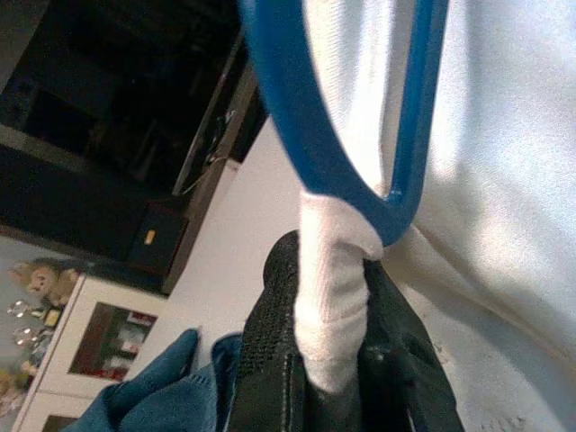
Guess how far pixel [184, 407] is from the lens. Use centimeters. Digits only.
41.3

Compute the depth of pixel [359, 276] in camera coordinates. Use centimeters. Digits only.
6.0

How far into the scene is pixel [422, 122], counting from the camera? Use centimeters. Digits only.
9.3

